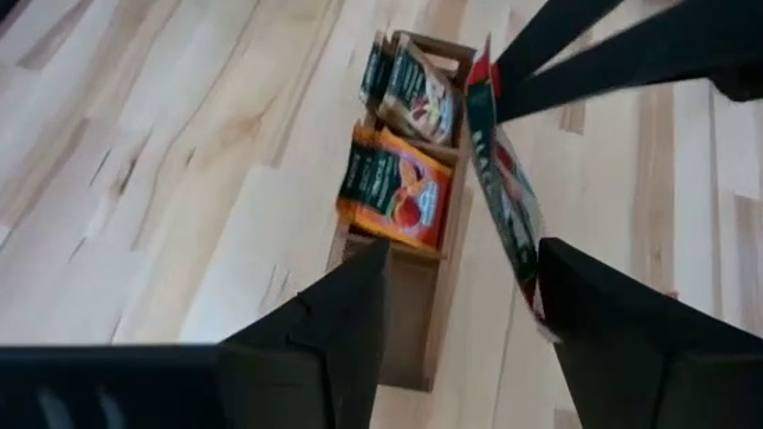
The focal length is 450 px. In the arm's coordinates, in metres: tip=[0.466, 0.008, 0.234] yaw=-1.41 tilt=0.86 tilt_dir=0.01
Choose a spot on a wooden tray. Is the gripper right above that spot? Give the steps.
Wooden tray: at (422, 270)
Where the gripper would land: (385, 368)
Offset right in the picture ≈ 0.023 m
Offset up in the picture ≈ 0.065 m
Picture right, in the arm's axes = (cos(yaw), sin(yaw)) = (cos(-1.41), sin(-1.41)) = (0.160, -0.987)
Picture up, in the arm's axes = (-sin(yaw), cos(yaw)) = (0.987, 0.160)
Move = offset right · picture right + offset up · picture up = 0.023 · (0.160, -0.987) + 0.065 · (0.987, 0.160) = (0.068, -0.012) m
Goal = tip + move = (0.466, 0.008) + (0.068, -0.012) = (0.534, -0.004) m
Distance to move = √(0.068² + (-0.012)²) = 0.069 m
Lined up (within 0.02 m)? 0.069 ≥ 0.02, so no
